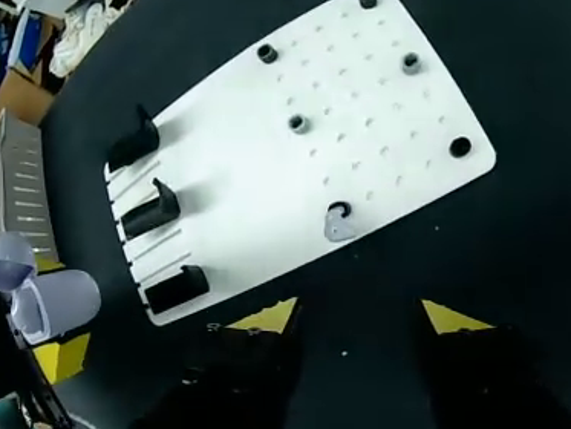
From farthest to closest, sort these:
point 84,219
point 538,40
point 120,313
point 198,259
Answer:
point 84,219 → point 120,313 → point 198,259 → point 538,40

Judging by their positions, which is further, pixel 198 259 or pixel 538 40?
pixel 198 259

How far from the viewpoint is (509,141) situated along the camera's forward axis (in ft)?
0.523

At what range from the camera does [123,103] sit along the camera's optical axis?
0.957 feet

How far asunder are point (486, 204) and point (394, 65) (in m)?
0.106

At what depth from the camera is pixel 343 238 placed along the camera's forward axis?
0.542 ft

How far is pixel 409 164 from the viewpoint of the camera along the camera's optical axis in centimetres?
17.8

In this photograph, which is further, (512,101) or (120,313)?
(120,313)

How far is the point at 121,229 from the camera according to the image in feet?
0.915

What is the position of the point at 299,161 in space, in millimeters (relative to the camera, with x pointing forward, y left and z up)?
(205, -9, 34)

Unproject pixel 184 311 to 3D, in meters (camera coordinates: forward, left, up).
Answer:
(0.252, 0.086, -0.080)

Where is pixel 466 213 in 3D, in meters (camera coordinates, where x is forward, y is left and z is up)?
(0.173, -0.108, -0.001)

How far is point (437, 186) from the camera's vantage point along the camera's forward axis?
173mm

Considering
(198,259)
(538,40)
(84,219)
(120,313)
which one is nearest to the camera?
(538,40)

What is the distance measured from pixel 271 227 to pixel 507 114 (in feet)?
0.560

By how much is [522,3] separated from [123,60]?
1.254ft

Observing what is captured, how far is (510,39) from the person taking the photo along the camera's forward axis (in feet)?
0.503

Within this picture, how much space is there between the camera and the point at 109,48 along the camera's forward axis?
31.3cm

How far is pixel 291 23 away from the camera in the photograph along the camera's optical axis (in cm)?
20.7

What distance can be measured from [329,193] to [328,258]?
0.042 metres

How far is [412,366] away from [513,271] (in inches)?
3.63

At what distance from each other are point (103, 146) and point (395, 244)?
0.302 meters

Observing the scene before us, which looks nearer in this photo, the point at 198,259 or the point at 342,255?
the point at 342,255
